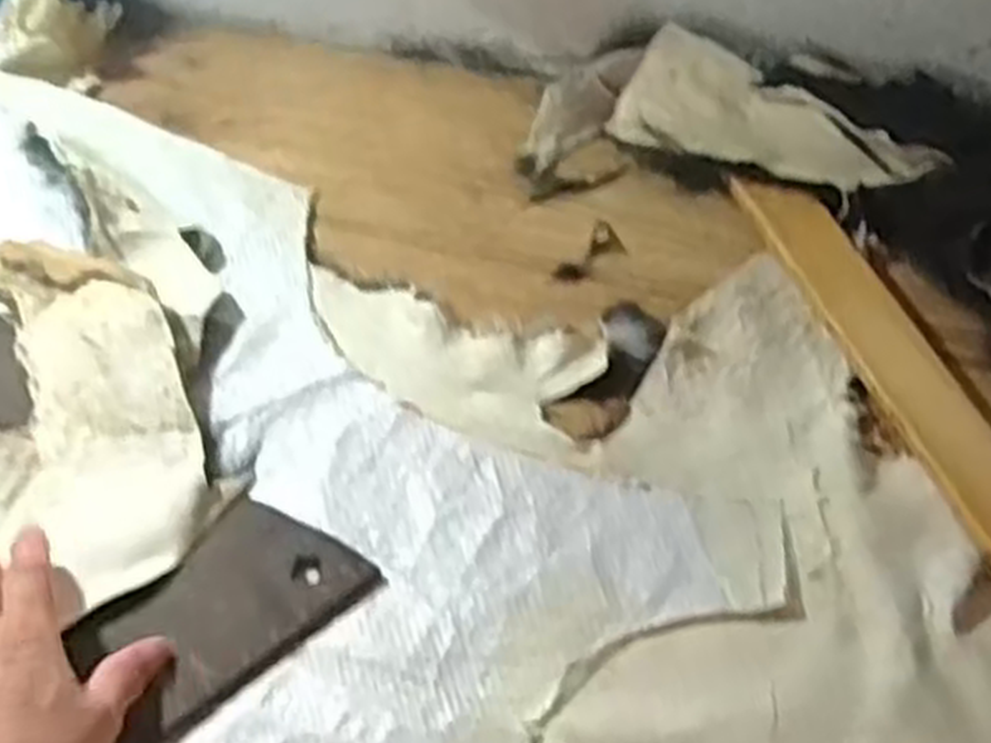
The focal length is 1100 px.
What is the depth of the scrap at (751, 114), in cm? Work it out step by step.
Edge pixels: (655, 34), (929, 171)
True size ≈ 19.8 cm
Size in pixels = √((929 − 655)² + (171 − 34)²) = 306 px
Depth = focal length × true size ÷ size in pixels = 1100 × 19.8 ÷ 306 = 71.2 cm
